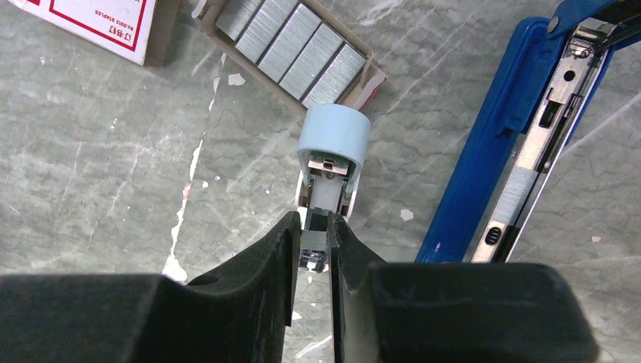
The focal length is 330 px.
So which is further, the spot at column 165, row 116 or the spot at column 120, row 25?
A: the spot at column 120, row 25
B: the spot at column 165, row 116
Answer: B: the spot at column 165, row 116
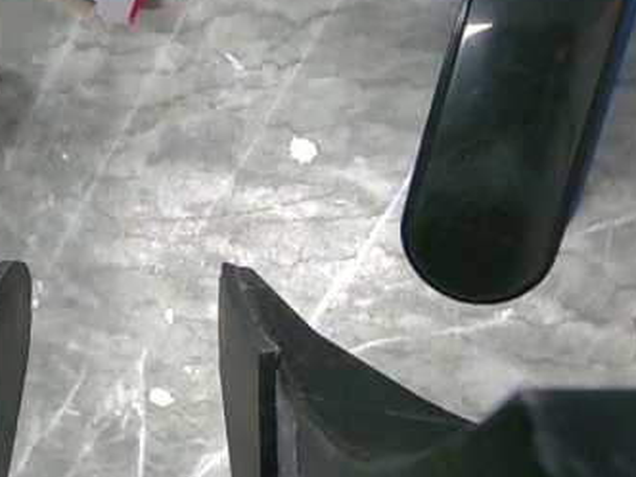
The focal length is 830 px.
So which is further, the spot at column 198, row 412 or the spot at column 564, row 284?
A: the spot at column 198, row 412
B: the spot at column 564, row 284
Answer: A: the spot at column 198, row 412
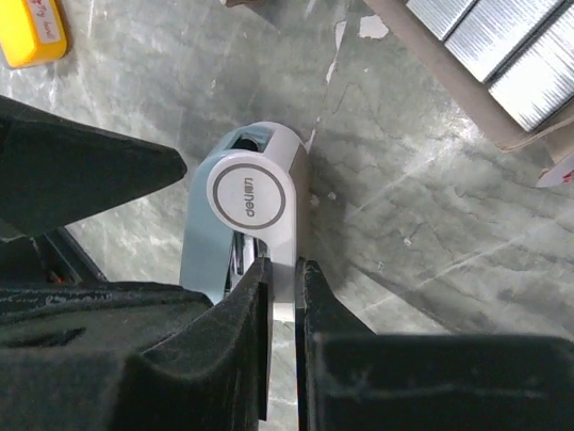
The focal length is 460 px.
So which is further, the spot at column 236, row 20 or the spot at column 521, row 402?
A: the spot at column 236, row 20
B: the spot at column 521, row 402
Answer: A: the spot at column 236, row 20
